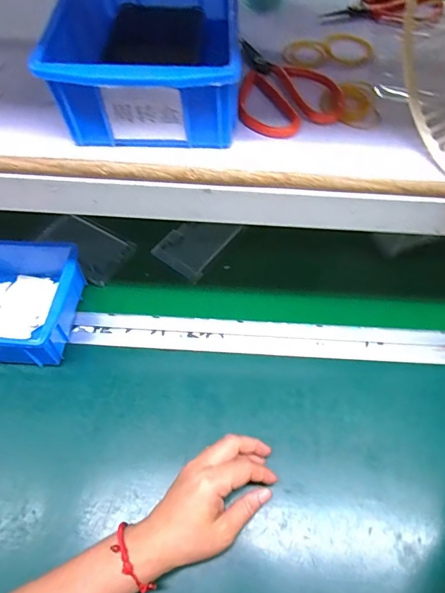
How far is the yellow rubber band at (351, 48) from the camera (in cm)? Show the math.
Endpoints: (323, 47), (373, 53)
Physical size: about 4.7 cm
Apparent size = sqrt((373 - 323)^2 + (53 - 47)^2) = 50 px
Focal length: about 420 px
Distance from the camera = focal length * physical size / apparent size = 420 * 4.7 / 50 = 39.5 cm
